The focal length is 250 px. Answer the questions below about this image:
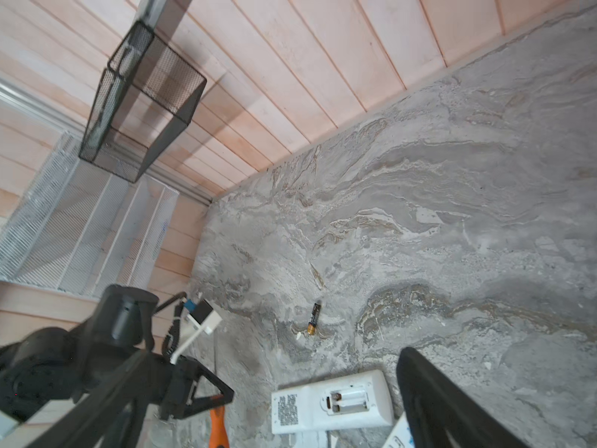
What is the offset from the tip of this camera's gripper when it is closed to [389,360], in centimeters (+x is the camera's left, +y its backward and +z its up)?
(-11.7, -21.9, -10.3)

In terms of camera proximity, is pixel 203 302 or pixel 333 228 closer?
pixel 203 302

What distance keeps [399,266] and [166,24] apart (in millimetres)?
542

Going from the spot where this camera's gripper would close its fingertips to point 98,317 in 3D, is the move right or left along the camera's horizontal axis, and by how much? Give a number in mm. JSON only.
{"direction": "left", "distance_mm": 245}

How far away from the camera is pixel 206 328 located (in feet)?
1.251

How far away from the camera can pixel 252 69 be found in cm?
48.0

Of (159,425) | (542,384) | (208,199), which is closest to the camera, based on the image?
(542,384)

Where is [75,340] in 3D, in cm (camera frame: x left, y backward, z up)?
(28.8, -29.6, -14.1)

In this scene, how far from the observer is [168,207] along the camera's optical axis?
69.9 centimetres

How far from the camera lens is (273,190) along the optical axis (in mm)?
620

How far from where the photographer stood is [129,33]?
35.9 centimetres

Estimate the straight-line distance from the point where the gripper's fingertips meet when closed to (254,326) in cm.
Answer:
42.5

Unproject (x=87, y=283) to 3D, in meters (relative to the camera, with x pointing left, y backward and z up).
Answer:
(0.531, -0.578, -0.139)

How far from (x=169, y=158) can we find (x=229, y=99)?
34.0 cm

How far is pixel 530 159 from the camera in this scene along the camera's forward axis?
0.976 feet

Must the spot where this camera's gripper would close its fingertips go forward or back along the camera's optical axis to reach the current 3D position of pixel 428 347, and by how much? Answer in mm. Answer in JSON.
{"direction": "forward", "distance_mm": 199}

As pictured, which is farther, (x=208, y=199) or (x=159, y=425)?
(x=208, y=199)

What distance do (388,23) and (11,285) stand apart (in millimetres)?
921

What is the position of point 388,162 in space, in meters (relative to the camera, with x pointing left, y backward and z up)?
(-0.141, -0.419, 0.093)

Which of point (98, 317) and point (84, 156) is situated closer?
point (98, 317)

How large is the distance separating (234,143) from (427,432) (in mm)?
672

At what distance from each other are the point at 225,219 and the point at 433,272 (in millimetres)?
583

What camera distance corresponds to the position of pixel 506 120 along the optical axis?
328 millimetres

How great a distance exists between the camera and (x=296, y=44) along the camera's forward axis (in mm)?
433

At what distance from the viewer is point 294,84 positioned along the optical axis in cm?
49.7

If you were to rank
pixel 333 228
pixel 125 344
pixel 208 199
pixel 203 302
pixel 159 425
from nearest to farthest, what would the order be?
1. pixel 125 344
2. pixel 203 302
3. pixel 333 228
4. pixel 159 425
5. pixel 208 199

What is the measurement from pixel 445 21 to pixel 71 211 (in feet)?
2.767
